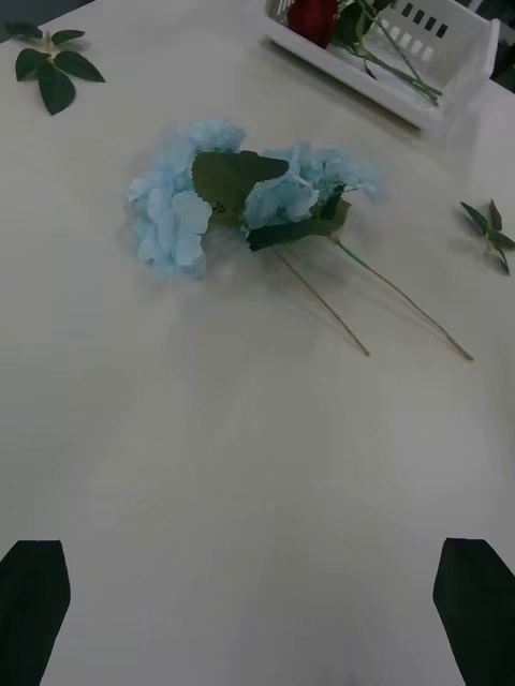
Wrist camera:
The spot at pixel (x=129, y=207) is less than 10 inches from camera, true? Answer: no
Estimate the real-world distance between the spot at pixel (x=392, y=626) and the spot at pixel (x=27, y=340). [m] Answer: 0.353 metres
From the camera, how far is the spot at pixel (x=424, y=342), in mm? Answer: 462 millimetres
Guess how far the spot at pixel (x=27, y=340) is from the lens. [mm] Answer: 328 millimetres
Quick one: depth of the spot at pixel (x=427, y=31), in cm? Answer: 77.8 centimetres
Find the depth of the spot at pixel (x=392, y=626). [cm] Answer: 30.9 centimetres
